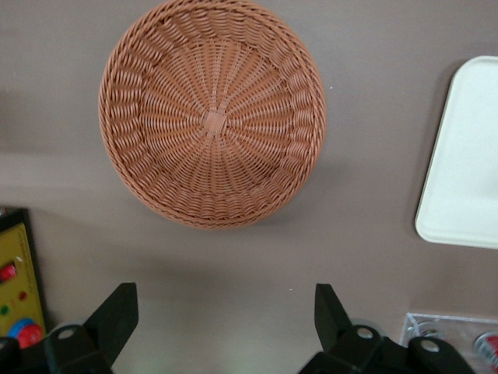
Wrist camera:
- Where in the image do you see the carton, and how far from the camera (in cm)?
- I don't see the carton anywhere in the frame.
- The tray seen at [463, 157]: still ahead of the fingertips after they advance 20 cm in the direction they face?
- Yes
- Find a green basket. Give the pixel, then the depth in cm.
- I don't see the green basket anywhere in the frame.
